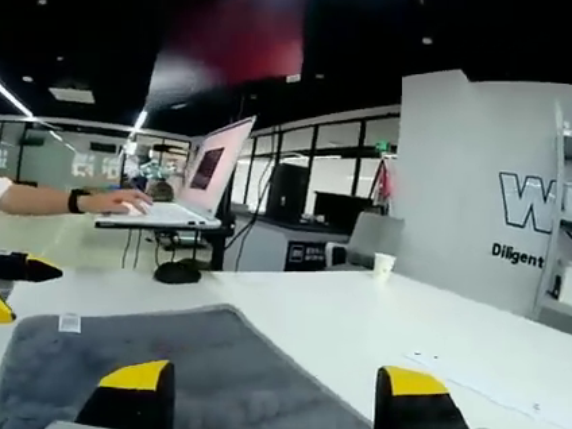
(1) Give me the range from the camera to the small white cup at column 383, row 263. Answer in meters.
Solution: Close to 0.938m.
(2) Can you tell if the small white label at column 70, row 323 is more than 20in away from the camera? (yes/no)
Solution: no
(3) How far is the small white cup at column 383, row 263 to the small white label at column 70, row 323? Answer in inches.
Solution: Straight line: 35.9in.
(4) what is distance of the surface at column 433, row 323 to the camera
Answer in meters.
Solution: That's 0.547m.
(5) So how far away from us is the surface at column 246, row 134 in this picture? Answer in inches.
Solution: Estimated at 24.2in.
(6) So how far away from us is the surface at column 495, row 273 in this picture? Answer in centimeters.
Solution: It's 224.4cm away.
